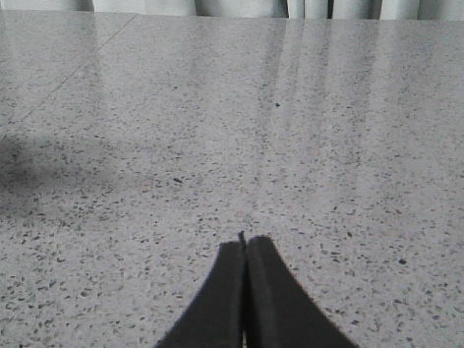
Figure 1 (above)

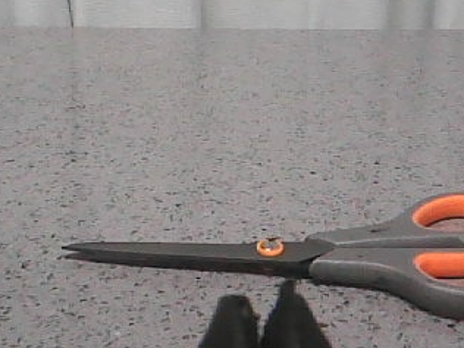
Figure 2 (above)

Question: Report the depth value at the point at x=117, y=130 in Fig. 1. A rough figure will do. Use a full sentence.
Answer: Measured from the camera, the point at x=117, y=130 in Fig. 1 is 33 cm away.

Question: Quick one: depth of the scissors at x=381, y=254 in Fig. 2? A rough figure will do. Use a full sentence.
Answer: Seen from the camera, the scissors at x=381, y=254 in Fig. 2 lies at a depth of 27 cm.

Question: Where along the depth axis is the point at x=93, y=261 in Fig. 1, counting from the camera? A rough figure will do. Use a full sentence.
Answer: The point at x=93, y=261 in Fig. 1 is at a depth of 22 cm.

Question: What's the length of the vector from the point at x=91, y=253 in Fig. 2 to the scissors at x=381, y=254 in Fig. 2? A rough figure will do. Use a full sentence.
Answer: The actual distance between the point at x=91, y=253 in Fig. 2 and the scissors at x=381, y=254 in Fig. 2 is close to 11 cm.

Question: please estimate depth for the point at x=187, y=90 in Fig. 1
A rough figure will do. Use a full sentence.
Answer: The distance between the lens and the point at x=187, y=90 in Fig. 1 is 39 cm.

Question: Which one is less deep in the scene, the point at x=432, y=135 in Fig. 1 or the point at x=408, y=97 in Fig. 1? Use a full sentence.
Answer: Between the point at x=432, y=135 in Fig. 1 and the point at x=408, y=97 in Fig. 1, the one closer to the camera is the point at x=432, y=135 in Fig. 1.

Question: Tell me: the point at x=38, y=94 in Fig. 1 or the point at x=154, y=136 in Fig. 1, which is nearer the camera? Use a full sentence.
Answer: Measured from the camera, the closer of the point at x=38, y=94 in Fig. 1 and the point at x=154, y=136 in Fig. 1 is the point at x=154, y=136 in Fig. 1.

